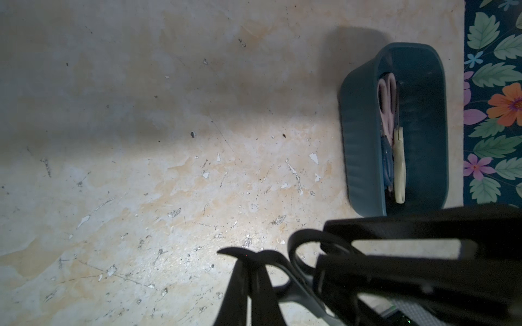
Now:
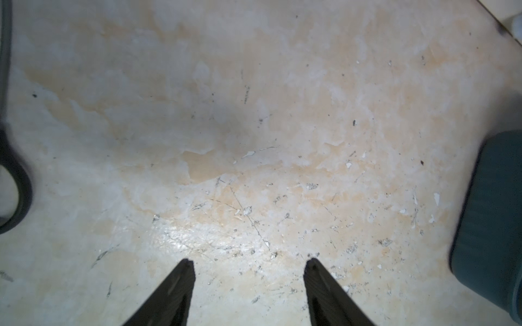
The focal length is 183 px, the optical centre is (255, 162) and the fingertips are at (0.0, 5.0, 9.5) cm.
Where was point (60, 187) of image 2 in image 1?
out of view
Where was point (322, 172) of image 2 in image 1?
[179, 195]
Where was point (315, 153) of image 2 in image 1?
[162, 183]
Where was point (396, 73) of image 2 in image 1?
[217, 67]
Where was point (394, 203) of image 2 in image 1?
[271, 183]
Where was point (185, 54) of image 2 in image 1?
out of view
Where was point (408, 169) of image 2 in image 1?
[272, 147]
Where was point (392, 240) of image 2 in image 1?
[286, 214]
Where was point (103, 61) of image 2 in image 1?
out of view
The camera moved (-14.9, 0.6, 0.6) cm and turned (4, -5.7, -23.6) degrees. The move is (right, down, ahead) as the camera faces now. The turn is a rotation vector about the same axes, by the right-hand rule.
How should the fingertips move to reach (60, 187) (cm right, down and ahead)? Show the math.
In image 1: out of view, so can't triangulate
Estimated depth ≈ 14.5 cm
Right of the camera ≈ -15.5 cm
Down from the camera ≈ 1.8 cm
From the fingertips = (right, down, depth) - fingertips = (-15.5, 1.8, 14.5) - (0.0, 5.0, 9.5) = (-15.5, -3.2, 5.0) cm
Would the fingertips close on that exact spot? no
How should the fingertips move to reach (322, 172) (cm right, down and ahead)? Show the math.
In image 1: (179, 195)
Lens distortion: small
With the camera's turn undone = (179, 195) rotated by (-4, 5.7, 23.6) degrees = (189, 178)
Disparity in x = 189 - 322 = -133 px
Pixels from centre = 189 - 255 = -66 px
Depth = (focal length × move right - pixels from centre × move ahead) / disparity = (183 × (-14.9) - (-66) × 0.6) / (-133) = (-2726.7 - (-39.6)) / (-133) = -2687.1 / (-133) = 20.2 cm
Right of the camera = (x - centre x) × depth / focal length = (322 - 255) × 20.2 / 183 = 7.4 cm
Down from the camera = (y - centre y) × depth / focal length = (172 - 162) × 20.2 / 183 = 1.1 cm
From the fingertips = (right, down, depth) - fingertips = (7.4, 1.1, 20.2) - (0.0, 5.0, 9.5) = (7.4, -3.9, 10.7) cm
Would the fingertips close on that exact spot? no
